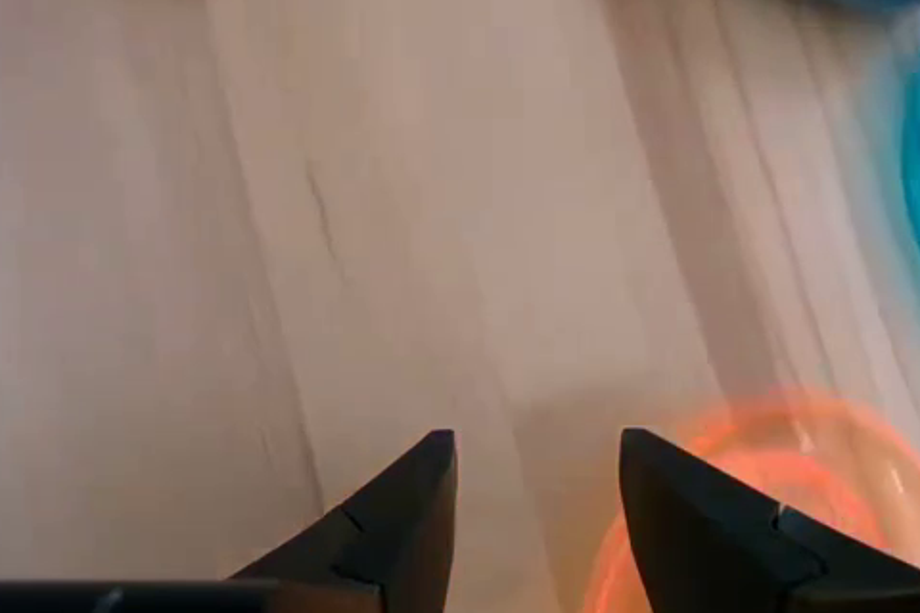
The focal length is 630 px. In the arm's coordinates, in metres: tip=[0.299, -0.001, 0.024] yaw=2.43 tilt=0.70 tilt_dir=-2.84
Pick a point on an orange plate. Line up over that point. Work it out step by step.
Orange plate: at (809, 477)
Going straight down, the gripper lands at: (460, 459)
Gap right in the picture: about 0.118 m
Gap up in the picture: about -0.002 m
Picture right, in the arm's axes = (cos(yaw), sin(yaw)) = (cos(2.43), sin(2.43)) = (-0.757, 0.653)
Picture up, in the arm's axes = (-sin(yaw), cos(yaw)) = (-0.653, -0.757)
Move = gap right * picture right + gap up * picture up = 0.118 * (-0.757, 0.653) + (-0.002) * (-0.653, -0.757) = (-0.088, 0.079) m
New position = tip + move = (0.299, -0.001) + (-0.088, 0.079) = (0.211, 0.078) m
Length of the move = sqrt((-0.088)^2 + 0.079^2) = 0.118 m
Lined up to begin with (within 0.02 m)? 0.118 >= 0.02, so no
